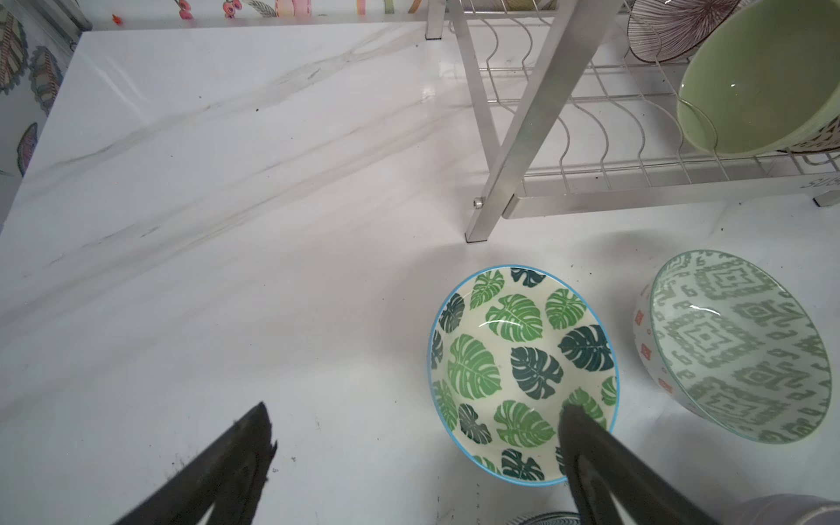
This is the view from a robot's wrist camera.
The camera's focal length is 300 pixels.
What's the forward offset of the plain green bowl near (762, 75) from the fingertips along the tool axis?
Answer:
0.23 metres
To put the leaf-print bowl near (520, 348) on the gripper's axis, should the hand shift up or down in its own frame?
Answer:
Down
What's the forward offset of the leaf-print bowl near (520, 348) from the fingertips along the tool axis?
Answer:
0.12 metres
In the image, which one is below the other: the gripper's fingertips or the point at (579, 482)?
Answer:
The point at (579, 482)
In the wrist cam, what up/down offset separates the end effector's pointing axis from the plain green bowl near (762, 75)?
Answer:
0.10 metres up
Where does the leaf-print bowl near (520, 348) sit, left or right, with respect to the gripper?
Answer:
Right
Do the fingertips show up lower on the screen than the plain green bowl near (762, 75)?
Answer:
Yes
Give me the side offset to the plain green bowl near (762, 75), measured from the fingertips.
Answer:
0.31 metres right
